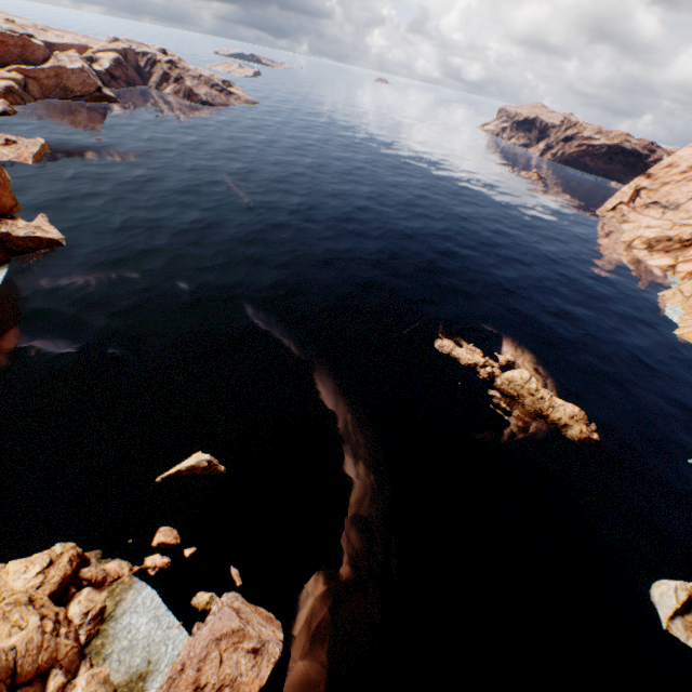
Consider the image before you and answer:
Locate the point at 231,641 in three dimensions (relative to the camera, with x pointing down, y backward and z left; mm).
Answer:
(14343, -16781, 5533)

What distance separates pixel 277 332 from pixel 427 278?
84.6ft

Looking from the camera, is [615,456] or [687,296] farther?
[687,296]

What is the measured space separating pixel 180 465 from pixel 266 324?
17144 millimetres

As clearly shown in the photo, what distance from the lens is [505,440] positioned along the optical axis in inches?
1228

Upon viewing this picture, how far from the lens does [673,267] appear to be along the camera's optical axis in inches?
2741

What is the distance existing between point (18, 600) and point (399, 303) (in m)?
40.4

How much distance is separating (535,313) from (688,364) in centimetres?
1995

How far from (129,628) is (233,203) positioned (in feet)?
190

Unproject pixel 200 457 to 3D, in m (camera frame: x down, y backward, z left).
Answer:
(7.90, -24.44, 10.27)

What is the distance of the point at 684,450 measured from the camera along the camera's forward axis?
3403cm

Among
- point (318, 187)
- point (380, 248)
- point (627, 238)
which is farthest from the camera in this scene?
point (627, 238)

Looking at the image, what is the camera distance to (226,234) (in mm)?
51094

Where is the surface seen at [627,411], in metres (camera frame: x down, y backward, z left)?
(6.97, -36.88, -30.02)

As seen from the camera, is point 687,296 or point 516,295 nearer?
point 516,295

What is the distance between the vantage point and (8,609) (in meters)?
15.2

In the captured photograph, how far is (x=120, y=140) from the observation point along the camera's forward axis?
74250 millimetres

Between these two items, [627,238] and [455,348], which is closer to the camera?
[455,348]

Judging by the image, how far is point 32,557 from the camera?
18438 millimetres

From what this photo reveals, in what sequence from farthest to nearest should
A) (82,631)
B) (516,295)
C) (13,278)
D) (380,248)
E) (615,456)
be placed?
(380,248) > (516,295) > (13,278) > (615,456) > (82,631)

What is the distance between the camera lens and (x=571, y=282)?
58.8 metres

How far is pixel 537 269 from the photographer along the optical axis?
60.5 m

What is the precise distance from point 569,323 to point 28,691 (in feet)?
191
